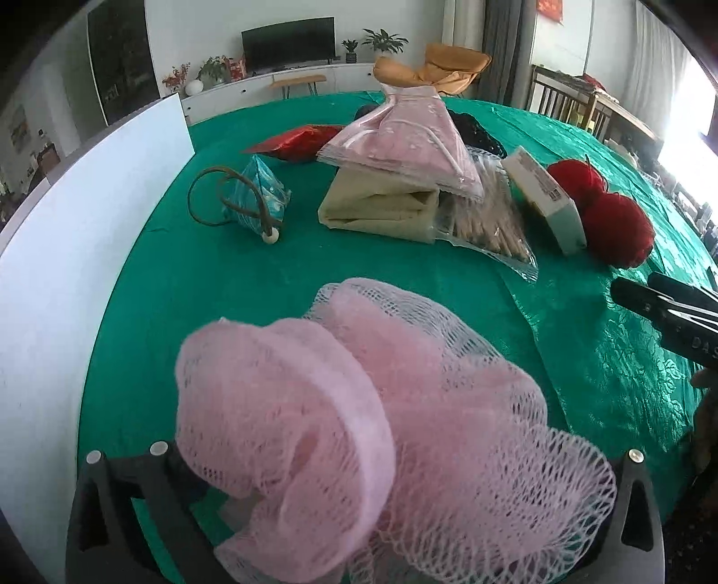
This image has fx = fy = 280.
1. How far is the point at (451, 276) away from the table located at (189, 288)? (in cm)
~15.1 centimetres.
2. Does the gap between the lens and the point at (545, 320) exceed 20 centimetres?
Nope.
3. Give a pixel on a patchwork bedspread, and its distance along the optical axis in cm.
No patchwork bedspread in view.
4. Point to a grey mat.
Grey mat not found.
